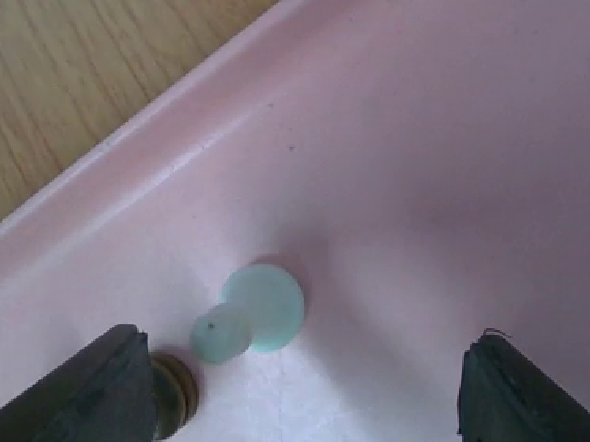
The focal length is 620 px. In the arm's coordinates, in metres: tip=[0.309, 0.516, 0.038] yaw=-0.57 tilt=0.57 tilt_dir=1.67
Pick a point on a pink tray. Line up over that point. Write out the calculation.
Pink tray: at (522, 119)
Going straight down, the gripper lands at: (343, 336)
Error right in the image ≈ 0.029 m
Error up in the image ≈ 0.038 m
Image right, in the arm's axes = (cos(yaw), sin(yaw)) = (cos(-0.57), sin(-0.57)) = (0.842, -0.540)
Image up, in the arm's axes = (-sin(yaw), cos(yaw)) = (0.540, 0.842)
Move = error right × image right + error up × image up = 0.029 × (0.842, -0.540) + 0.038 × (0.540, 0.842) = (0.045, 0.016) m
Target = tip + move = (0.309, 0.516) + (0.045, 0.016) = (0.354, 0.532) m
Length of the move = √(0.045² + 0.016²) = 0.048 m
Already lined up (within 0.02 m)? 0.048 ≥ 0.02, so no
